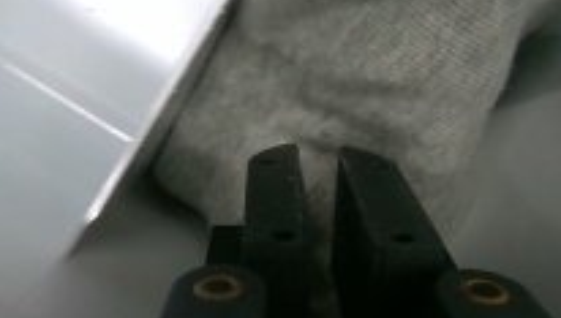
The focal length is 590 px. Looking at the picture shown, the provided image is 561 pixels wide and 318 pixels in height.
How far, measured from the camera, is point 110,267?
91 mm

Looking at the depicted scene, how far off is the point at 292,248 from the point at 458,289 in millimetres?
19

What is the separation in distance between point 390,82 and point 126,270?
0.162 ft

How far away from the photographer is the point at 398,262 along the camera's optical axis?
7.0cm

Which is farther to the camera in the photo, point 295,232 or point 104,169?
point 104,169

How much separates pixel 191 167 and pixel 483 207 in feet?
0.17

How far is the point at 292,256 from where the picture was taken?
2.77 inches

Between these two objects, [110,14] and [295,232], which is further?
[110,14]

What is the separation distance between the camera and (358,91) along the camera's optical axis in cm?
9.0

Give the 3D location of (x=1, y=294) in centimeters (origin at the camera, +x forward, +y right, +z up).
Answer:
(7.4, -3.6, -1.7)

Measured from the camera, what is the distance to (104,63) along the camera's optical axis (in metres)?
0.14

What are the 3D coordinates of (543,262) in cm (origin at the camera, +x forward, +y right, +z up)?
(8.8, 3.9, -1.5)

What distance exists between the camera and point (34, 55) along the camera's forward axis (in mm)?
136

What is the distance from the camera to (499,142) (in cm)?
11.7

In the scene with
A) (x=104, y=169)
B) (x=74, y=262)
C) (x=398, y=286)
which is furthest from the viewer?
(x=104, y=169)

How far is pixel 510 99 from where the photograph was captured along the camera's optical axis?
0.12 metres

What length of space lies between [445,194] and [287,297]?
38 mm
